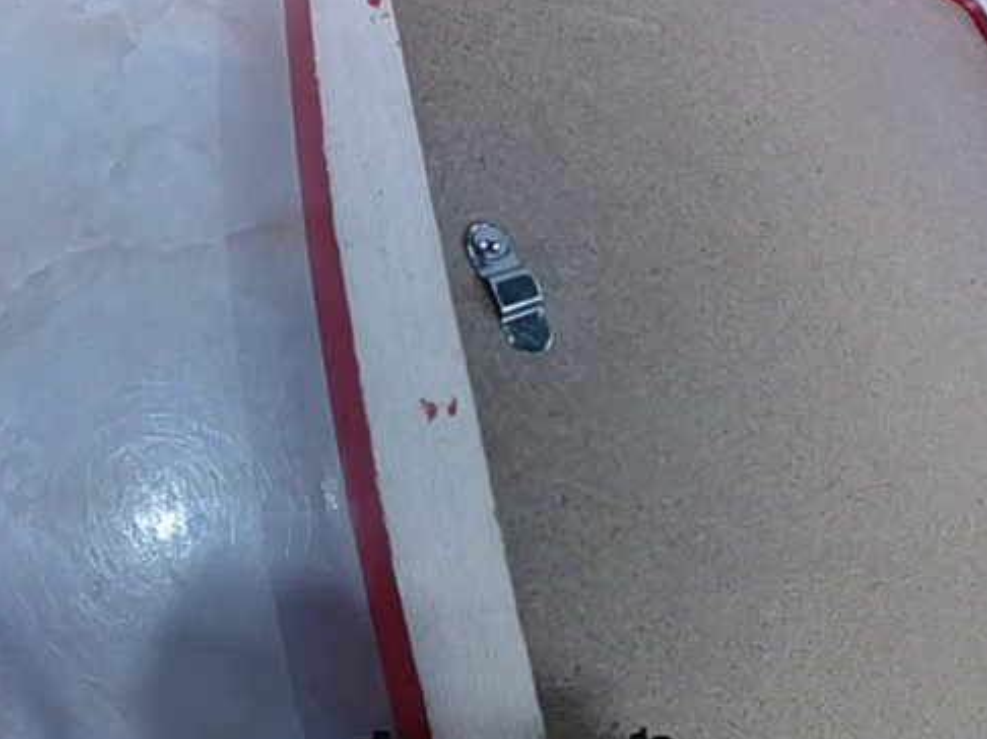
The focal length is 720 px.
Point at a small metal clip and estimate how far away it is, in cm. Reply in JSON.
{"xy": [514, 291], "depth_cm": 12.0}
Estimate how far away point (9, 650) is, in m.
0.081
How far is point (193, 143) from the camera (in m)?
0.112
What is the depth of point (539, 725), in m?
0.094
